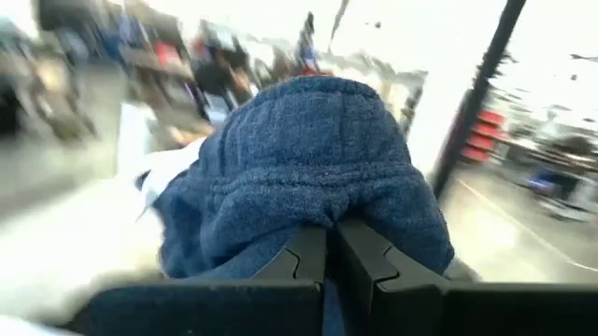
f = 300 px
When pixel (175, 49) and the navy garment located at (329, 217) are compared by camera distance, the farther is pixel (175, 49).
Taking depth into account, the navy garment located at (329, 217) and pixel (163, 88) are 4.14 m apart.
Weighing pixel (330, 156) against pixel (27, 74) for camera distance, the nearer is pixel (330, 156).
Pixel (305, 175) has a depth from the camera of 0.09 m.
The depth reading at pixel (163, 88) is 3.71 m.
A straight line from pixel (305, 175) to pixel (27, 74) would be 4.11 m long.
